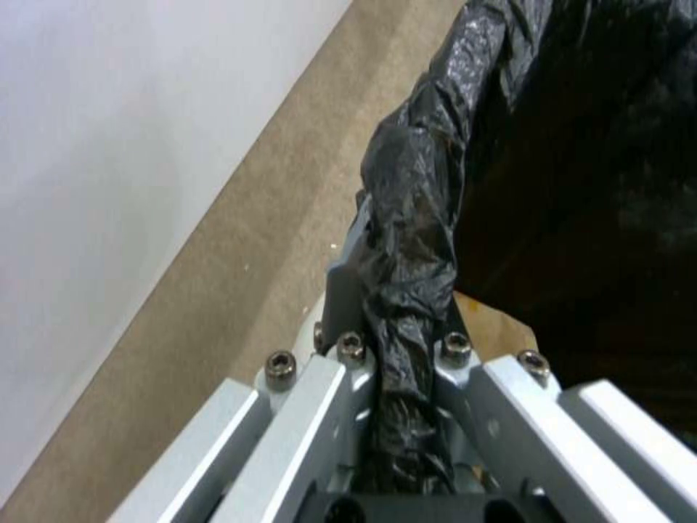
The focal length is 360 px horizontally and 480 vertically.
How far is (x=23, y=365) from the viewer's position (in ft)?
1.033

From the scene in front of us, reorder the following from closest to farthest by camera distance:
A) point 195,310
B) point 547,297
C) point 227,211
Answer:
point 547,297 → point 195,310 → point 227,211

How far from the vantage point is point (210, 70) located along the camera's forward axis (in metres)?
0.420

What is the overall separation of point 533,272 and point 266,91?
0.536 m

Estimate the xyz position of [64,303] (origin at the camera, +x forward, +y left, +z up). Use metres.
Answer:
(0.335, 0.270, -0.031)

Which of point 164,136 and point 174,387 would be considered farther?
point 174,387

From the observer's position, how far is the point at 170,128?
38.8 cm

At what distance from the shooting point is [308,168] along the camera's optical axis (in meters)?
0.706

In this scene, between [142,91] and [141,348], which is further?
[141,348]

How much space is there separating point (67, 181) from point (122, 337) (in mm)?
246

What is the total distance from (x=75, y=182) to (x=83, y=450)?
0.269 m

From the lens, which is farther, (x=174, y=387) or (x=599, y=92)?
(x=174, y=387)

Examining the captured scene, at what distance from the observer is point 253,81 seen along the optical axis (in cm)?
55.7

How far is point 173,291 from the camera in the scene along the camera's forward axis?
0.519 m

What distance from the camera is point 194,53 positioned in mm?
378

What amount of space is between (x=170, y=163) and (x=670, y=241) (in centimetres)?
45.0

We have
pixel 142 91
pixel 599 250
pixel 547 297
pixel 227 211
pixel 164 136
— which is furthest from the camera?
pixel 227 211

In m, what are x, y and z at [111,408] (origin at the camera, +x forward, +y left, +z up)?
(0.441, 0.297, -0.140)

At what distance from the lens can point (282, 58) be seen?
646 mm

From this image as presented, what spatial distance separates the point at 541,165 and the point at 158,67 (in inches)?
12.91

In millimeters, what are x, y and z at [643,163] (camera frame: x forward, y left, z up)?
(173, -146, 36)

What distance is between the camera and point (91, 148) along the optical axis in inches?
11.41

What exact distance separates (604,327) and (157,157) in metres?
0.421
